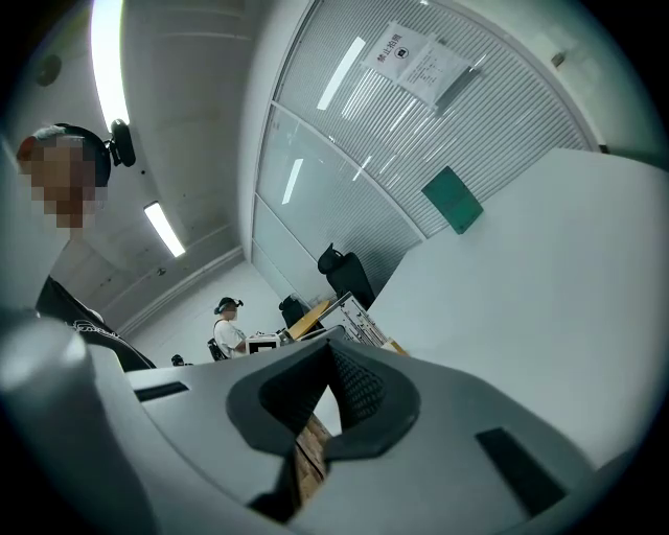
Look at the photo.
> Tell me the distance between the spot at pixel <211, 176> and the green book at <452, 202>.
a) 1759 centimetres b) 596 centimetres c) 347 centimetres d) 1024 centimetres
c
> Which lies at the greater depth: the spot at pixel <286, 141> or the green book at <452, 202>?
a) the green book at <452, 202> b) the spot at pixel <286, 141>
b
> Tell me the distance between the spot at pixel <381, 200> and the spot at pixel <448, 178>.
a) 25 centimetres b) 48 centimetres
b
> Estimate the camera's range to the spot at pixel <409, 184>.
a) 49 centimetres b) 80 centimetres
b
